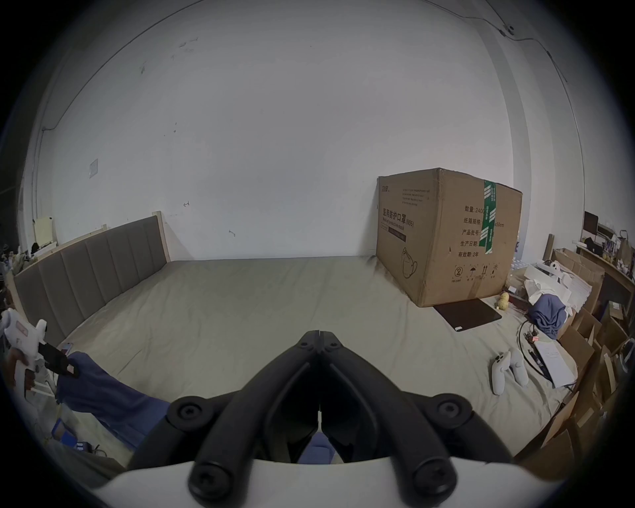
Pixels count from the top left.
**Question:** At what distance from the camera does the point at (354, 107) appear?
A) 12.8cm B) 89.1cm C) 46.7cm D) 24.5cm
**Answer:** B

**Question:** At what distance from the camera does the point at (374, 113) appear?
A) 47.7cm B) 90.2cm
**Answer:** B

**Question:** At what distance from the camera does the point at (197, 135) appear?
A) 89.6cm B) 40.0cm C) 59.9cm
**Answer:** A

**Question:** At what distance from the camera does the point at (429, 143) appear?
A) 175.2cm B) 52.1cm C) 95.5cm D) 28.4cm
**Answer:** C

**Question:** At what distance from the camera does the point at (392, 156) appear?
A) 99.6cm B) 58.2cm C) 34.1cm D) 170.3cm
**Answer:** A

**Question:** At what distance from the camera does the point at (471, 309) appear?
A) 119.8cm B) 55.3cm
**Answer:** B

